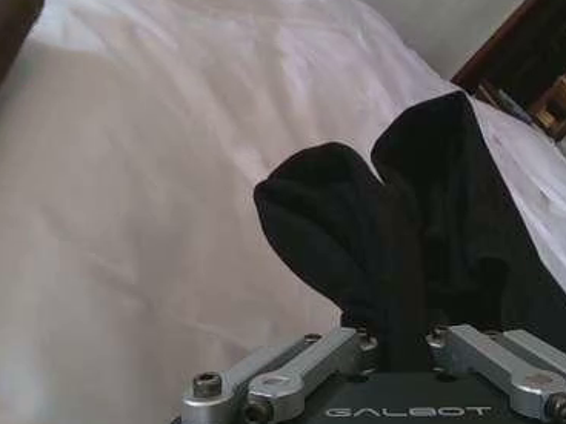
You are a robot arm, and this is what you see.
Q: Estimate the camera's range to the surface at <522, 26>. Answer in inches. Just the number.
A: 138.9
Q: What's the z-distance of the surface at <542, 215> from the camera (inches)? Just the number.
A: 44.1
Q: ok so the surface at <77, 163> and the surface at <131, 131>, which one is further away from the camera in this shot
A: surface at <131, 131>
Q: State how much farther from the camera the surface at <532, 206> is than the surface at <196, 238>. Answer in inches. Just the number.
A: 31.4
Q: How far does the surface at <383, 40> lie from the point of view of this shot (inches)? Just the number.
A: 53.3
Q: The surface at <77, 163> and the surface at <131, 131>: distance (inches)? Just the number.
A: 2.4
